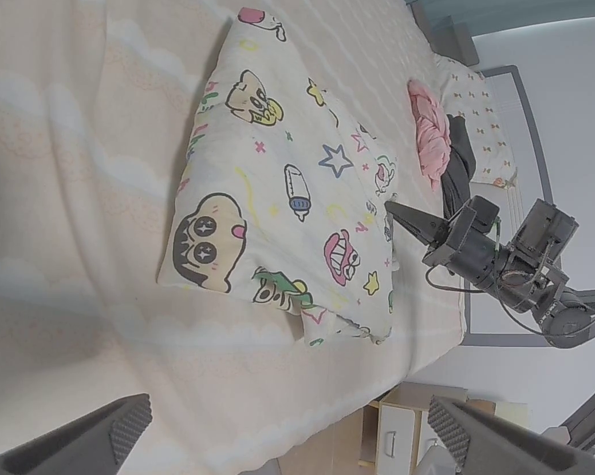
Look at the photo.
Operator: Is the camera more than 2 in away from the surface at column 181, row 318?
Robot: yes
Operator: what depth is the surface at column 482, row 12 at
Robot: about 135.4 cm
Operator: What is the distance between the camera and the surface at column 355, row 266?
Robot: about 23.9 cm
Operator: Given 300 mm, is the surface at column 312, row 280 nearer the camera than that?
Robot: yes
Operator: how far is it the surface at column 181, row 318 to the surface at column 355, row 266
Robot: about 14.3 cm
